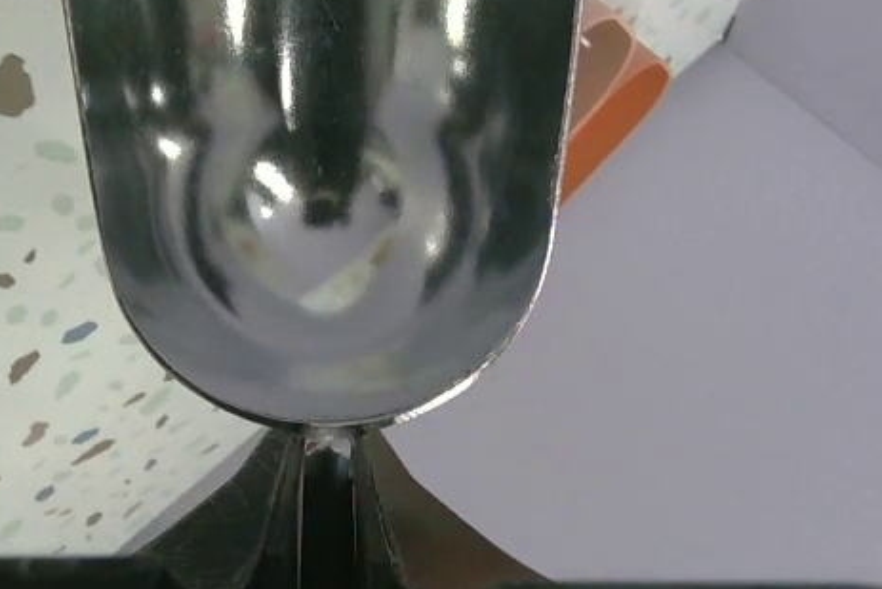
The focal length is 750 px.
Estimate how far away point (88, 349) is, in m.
0.325
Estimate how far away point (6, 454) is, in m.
0.349
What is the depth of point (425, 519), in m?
0.089
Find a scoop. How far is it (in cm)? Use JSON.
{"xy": [324, 54], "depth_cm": 9.8}
